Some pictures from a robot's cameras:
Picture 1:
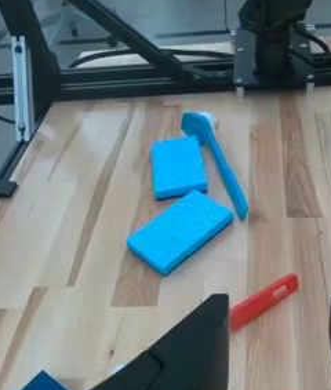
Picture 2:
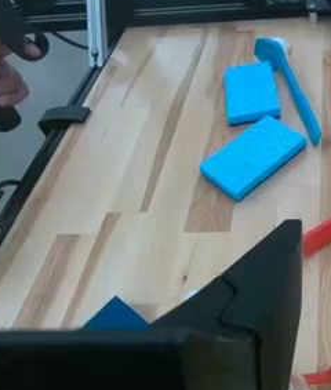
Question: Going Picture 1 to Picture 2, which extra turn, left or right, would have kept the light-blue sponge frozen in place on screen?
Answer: right

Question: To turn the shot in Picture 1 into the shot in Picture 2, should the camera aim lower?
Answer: yes

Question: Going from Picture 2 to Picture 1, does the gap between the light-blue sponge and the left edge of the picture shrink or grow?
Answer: shrink

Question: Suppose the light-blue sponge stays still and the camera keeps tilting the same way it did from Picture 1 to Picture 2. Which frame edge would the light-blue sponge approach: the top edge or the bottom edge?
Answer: the top edge

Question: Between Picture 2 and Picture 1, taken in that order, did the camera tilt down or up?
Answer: up

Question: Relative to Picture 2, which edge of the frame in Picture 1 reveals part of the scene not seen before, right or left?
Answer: right

